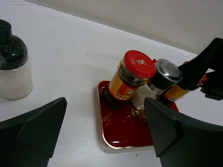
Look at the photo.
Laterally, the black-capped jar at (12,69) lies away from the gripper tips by 14.1 centimeters to the left.
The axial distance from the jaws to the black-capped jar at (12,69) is 6.6 centimeters.
